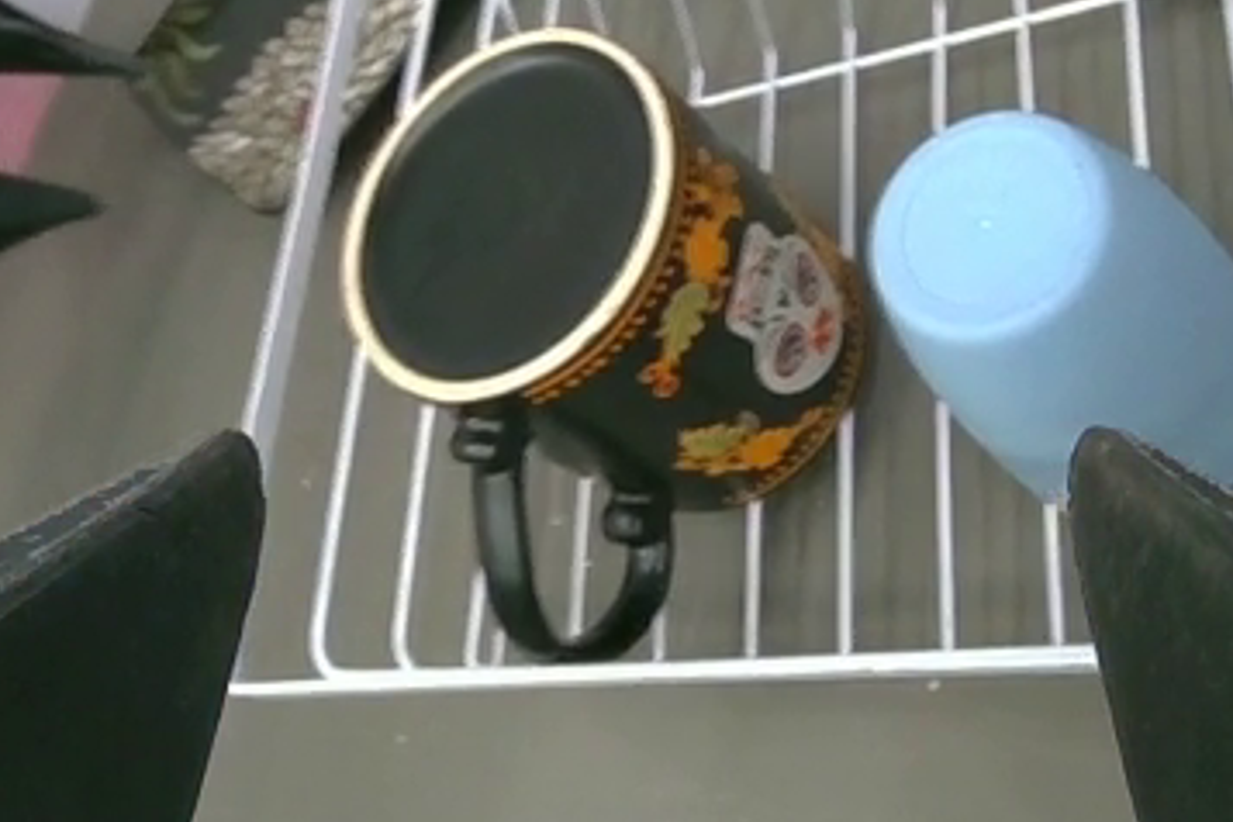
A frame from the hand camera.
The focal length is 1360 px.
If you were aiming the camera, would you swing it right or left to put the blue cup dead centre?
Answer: Right
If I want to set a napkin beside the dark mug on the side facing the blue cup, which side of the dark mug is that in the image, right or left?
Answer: Right
